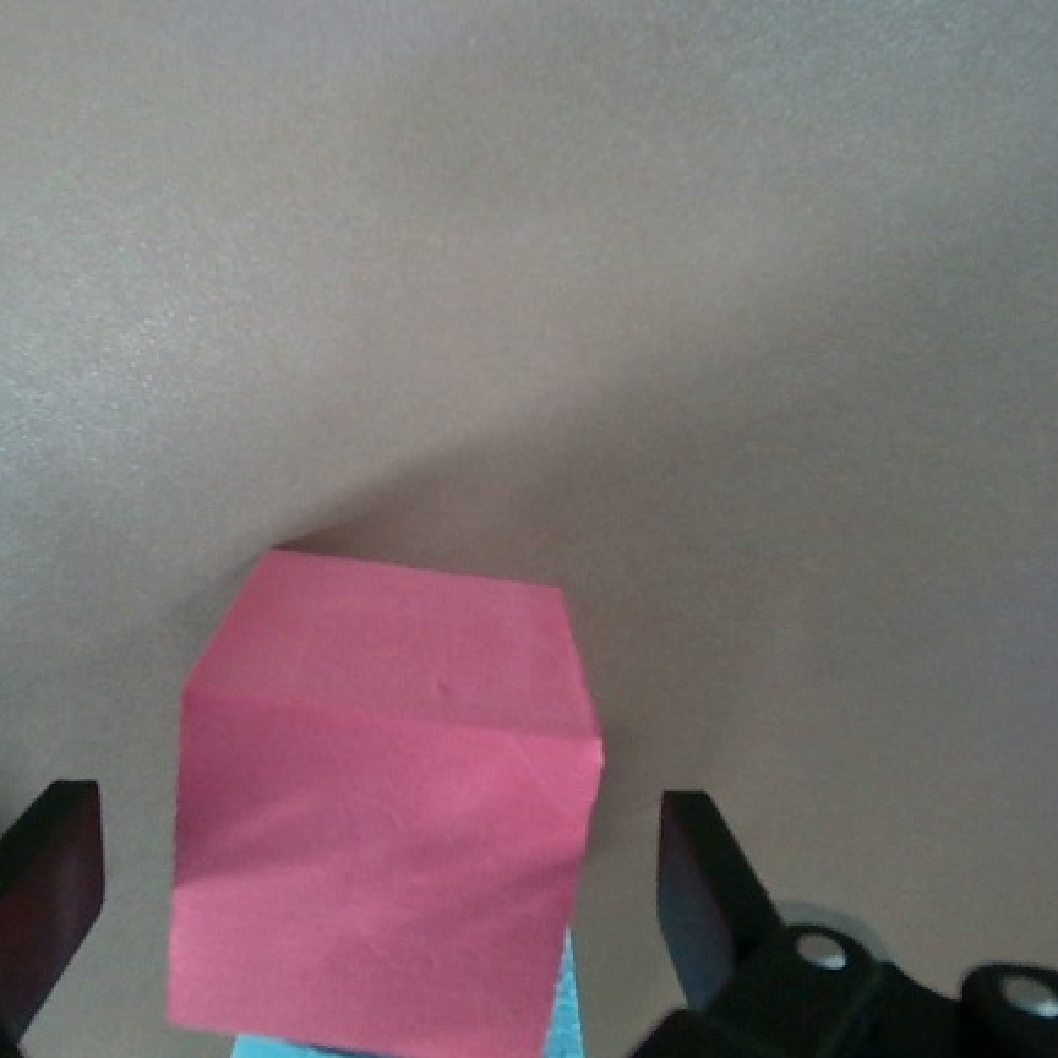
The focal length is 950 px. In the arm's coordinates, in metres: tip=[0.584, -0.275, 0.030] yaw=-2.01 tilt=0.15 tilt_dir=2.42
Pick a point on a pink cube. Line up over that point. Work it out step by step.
Pink cube: pixel (388, 824)
Going straight down, the gripper lands at: (381, 839)
Gap right in the image ≈ 0.004 m
Gap up in the image ≈ 0.020 m
Image right, in the arm's axes = (cos(yaw), sin(yaw)) = (cos(-2.01), sin(-2.01)) = (-0.425, -0.905)
Image up, in the arm's axes = (-sin(yaw), cos(yaw)) = (0.905, -0.425)
Move = gap right * image right + gap up * image up = 0.004 * (-0.425, -0.905) + 0.020 * (0.905, -0.425) = (0.016, -0.012) m
Goal = tip + move = (0.584, -0.275) + (0.016, -0.012) = (0.600, -0.287) m
Distance to move = sqrt(0.016^2 + (-0.012)^2) = 0.02000 m
Lined up before moving (within 0.02 m)? 0.02000 >= 0.02, so no
